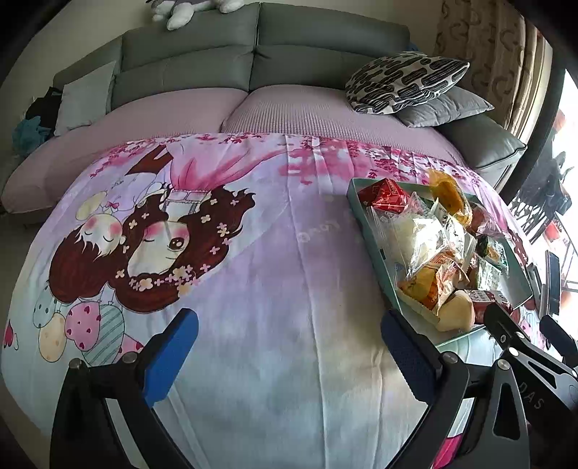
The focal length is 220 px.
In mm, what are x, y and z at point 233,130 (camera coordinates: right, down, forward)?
(-130, -285, 470)

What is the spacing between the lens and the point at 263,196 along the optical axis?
0.944 feet

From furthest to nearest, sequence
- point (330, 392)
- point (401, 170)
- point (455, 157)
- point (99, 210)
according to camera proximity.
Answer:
point (455, 157) → point (401, 170) → point (99, 210) → point (330, 392)

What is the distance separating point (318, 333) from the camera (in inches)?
7.26

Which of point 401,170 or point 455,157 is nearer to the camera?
point 401,170

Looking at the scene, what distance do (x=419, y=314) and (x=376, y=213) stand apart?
118 mm

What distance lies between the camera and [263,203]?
27.9 cm

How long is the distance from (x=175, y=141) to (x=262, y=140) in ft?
0.610

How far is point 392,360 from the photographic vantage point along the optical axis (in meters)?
0.167

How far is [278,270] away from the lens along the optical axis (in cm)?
22.2

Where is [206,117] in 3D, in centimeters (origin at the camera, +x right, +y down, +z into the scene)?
(-22.9, -36.9, 51.8)

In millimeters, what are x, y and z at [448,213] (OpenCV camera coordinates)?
(203, -44, 225)

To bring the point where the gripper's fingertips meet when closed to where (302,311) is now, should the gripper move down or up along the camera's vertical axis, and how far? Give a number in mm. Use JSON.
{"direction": "down", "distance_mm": 23}

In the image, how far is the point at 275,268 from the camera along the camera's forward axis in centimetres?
22.3

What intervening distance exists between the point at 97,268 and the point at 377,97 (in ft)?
2.401

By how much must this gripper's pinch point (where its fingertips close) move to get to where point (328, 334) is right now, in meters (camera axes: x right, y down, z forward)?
(0.036, 0.042, 0.053)

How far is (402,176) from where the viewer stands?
0.355 meters

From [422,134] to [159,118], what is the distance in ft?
2.587

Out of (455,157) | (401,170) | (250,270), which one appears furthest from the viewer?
(455,157)

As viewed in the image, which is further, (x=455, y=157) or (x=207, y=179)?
(x=455, y=157)

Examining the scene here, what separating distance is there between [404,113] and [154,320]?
0.752 meters

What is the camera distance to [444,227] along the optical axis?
217 millimetres

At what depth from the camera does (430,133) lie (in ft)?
1.719

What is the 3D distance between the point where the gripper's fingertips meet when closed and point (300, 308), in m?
0.072

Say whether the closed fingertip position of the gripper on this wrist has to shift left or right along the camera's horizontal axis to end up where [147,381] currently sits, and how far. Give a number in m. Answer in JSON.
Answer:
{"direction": "left", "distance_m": 0.048}

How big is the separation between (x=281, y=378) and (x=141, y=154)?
1.463 feet

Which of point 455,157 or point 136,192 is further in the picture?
point 455,157
